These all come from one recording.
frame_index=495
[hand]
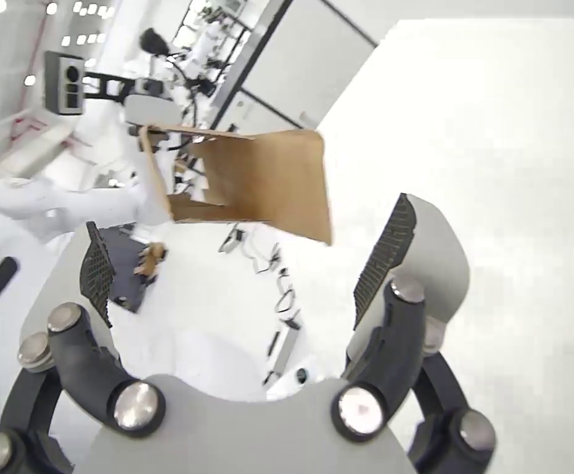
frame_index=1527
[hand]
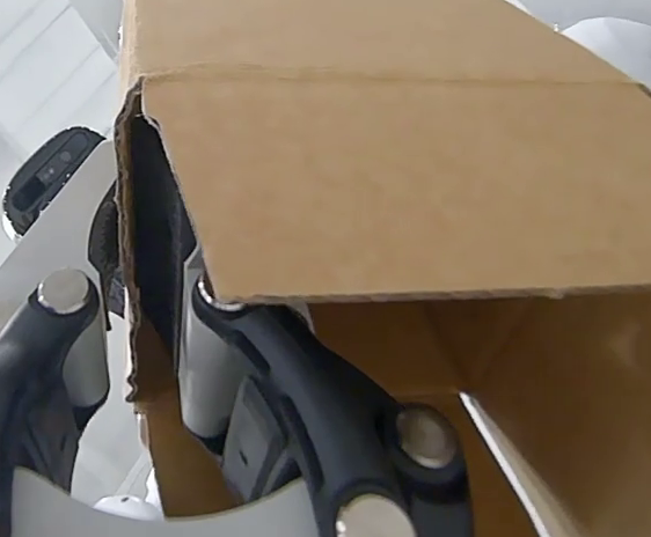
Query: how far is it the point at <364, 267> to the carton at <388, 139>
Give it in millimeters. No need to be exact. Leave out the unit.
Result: 33
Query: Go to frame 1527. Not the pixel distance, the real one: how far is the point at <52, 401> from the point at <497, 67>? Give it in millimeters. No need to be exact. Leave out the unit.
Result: 119
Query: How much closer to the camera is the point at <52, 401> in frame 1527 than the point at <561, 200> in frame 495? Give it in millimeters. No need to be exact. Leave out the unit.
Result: 226
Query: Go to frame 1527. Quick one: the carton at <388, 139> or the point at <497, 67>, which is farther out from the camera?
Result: point at <497, 67>
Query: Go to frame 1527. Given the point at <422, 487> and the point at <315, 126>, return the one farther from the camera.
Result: point at <315, 126>
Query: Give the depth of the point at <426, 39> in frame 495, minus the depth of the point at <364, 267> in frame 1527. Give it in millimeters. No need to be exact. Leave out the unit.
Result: 488
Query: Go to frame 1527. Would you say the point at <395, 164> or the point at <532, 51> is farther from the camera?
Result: point at <532, 51>
